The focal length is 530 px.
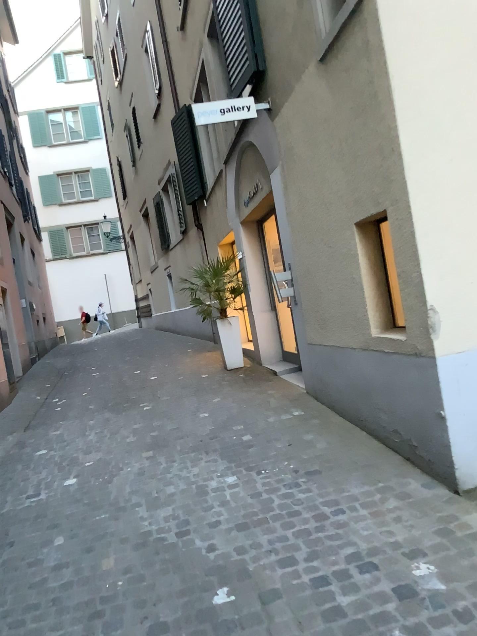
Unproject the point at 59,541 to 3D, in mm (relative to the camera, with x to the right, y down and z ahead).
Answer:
(-963, 1249, 2881)

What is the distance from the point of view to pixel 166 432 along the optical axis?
4.55 meters

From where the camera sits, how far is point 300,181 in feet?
14.1

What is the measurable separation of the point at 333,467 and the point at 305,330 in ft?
5.89

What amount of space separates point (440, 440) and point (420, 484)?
0.30 meters

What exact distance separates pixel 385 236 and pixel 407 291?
496mm

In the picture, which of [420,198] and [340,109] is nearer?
[420,198]

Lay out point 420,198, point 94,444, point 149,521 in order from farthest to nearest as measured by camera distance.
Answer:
point 94,444
point 149,521
point 420,198

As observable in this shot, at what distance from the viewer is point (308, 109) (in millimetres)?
3896

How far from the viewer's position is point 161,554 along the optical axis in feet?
8.46

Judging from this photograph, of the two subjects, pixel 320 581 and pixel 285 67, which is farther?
pixel 285 67

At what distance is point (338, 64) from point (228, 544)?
112 inches

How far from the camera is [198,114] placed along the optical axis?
487 cm

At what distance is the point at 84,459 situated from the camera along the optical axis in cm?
419

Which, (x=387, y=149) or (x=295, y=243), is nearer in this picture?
(x=387, y=149)

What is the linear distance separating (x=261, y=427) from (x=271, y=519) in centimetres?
155

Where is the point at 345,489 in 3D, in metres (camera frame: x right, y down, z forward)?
(0.60, 0.99, 2.95)

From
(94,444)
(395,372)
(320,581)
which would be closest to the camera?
(320,581)

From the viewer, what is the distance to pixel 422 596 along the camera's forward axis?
1.99 m

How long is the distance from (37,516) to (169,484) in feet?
2.69

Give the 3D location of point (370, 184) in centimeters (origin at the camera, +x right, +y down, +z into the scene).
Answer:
(79, -76, 317)

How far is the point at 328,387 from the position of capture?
4531mm

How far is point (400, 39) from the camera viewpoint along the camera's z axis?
276 centimetres
